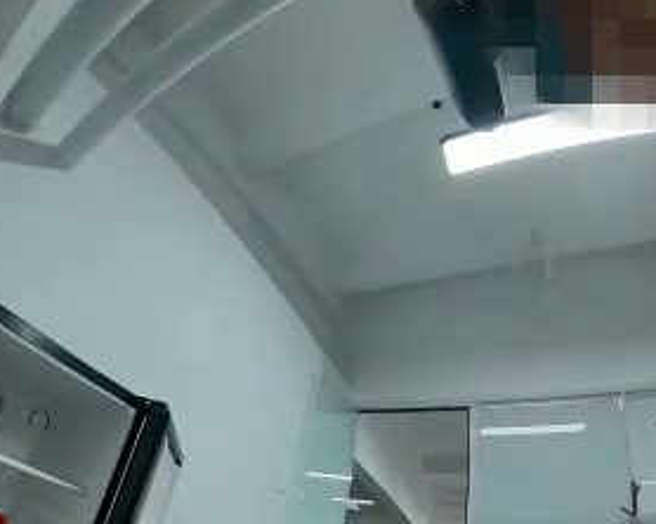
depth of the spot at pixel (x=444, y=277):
3256 mm
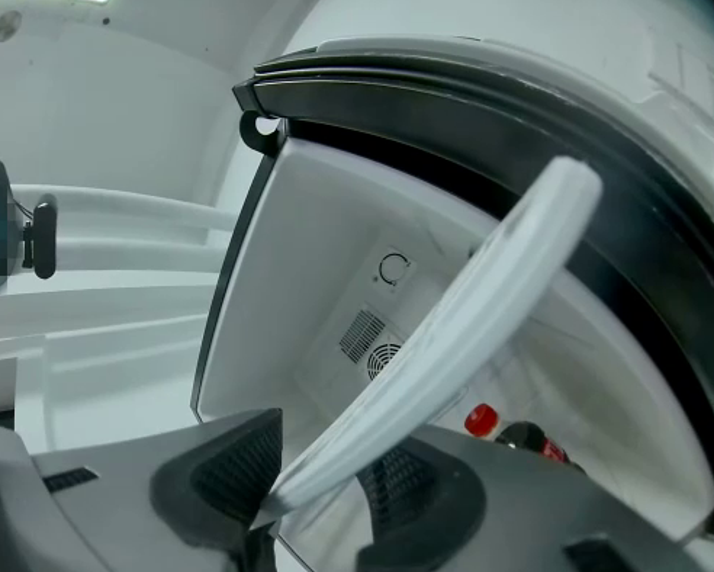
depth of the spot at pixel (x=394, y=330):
321 mm
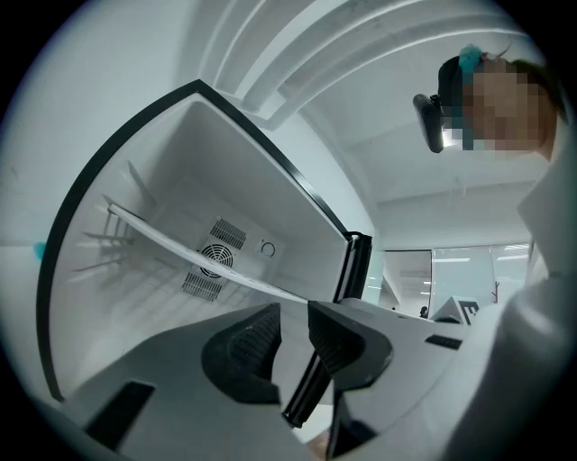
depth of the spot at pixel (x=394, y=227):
2291 mm
